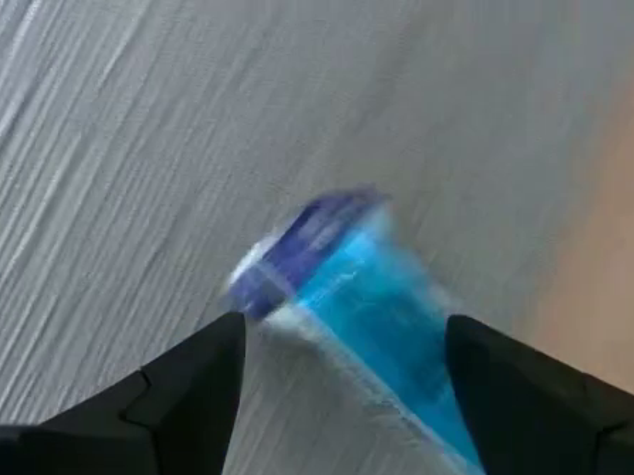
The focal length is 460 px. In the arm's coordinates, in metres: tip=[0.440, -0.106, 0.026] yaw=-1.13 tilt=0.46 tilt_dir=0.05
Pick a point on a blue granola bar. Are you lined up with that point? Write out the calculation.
Blue granola bar: pixel (358, 319)
Going straight down, the gripper lands at: (353, 339)
Gap right in the image ≈ 0.001 m
Gap up in the image ≈ 0.005 m
Image right, in the arm's axes = (cos(yaw), sin(yaw)) = (cos(-1.13), sin(-1.13)) = (0.427, -0.904)
Image up, in the arm's axes = (-sin(yaw), cos(yaw)) = (0.904, 0.427)
Move = gap right × image right + gap up × image up = 0.001 × (0.427, -0.904) + 0.005 × (0.904, 0.427) = (0.005, 0.001) m
Target = tip + move = (0.440, -0.106) + (0.005, 0.001) = (0.445, -0.105) m
Length of the move = √(0.005² + 0.001²) = 0.005 m
Lined up (within 0.02 m)? 0.005 < 0.02, so yes
